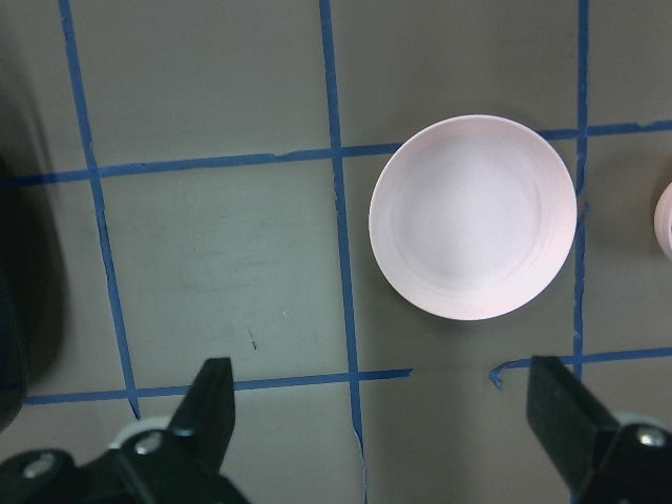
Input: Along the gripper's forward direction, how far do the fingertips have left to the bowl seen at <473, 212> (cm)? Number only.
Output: 34.0
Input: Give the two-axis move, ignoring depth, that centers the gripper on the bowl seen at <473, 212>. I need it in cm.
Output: 10.8 right, then 0.7 up
